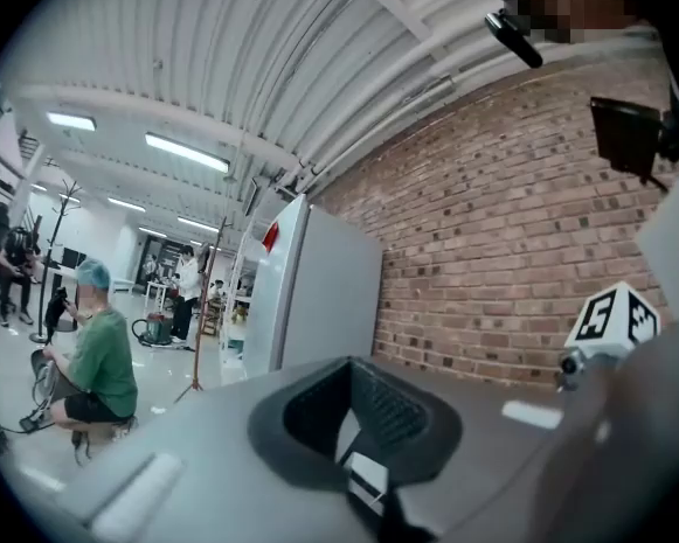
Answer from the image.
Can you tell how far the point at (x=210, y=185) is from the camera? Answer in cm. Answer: 276.0 cm or so.
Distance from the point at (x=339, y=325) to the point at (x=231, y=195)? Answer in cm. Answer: roughly 361.6 cm
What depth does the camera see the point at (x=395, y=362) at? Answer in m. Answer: The depth is 0.818 m.
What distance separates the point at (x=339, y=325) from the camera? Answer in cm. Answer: Roughly 76.8 cm.
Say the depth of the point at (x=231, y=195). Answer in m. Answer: It's roughly 3.074 m from the lens.
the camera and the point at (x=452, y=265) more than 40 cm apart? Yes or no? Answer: Yes
